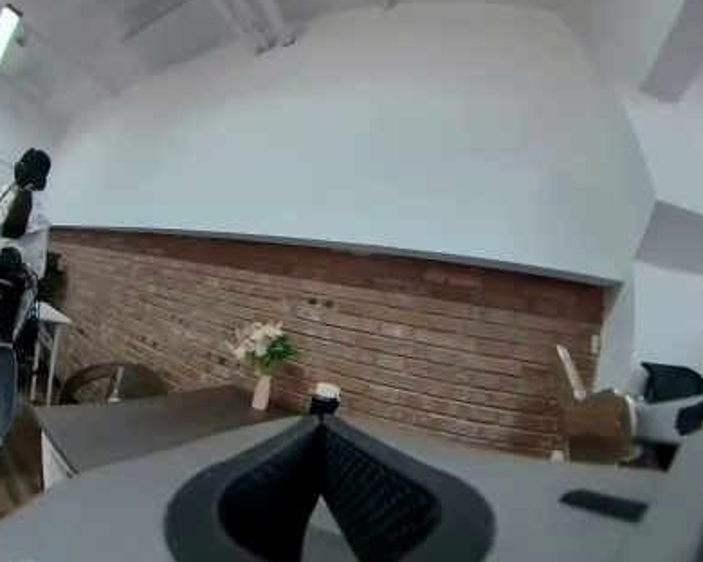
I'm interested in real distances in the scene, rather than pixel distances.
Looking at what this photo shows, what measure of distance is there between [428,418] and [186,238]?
150.7 cm

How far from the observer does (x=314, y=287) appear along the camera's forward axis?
1133 millimetres

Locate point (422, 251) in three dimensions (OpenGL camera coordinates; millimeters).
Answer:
(246, 102, -931)

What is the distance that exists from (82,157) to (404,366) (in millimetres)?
3596

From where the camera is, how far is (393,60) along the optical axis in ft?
3.73

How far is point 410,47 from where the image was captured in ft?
3.72

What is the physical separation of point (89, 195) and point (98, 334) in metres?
1.25

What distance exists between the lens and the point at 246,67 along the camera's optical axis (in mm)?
1429

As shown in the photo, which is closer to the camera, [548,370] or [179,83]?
[548,370]

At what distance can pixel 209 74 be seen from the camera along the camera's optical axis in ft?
5.02

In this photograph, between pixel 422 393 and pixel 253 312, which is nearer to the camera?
pixel 422 393

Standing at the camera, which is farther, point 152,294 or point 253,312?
point 152,294

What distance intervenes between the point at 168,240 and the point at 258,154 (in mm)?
794

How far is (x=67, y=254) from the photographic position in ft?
5.90

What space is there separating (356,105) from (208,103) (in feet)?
3.48

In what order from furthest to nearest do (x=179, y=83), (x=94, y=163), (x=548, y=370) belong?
1. (x=94, y=163)
2. (x=179, y=83)
3. (x=548, y=370)

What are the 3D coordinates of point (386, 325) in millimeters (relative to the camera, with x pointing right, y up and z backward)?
(135, -168, -1032)

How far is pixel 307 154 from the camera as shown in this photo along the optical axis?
1121mm

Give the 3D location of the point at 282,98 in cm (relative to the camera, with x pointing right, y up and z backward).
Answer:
(-34.7, 98.0, -125.1)

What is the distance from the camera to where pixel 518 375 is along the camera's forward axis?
88.5cm

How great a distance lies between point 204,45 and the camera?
1.65 metres

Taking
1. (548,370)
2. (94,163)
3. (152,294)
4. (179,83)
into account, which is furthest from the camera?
(94,163)

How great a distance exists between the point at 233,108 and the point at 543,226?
1644mm
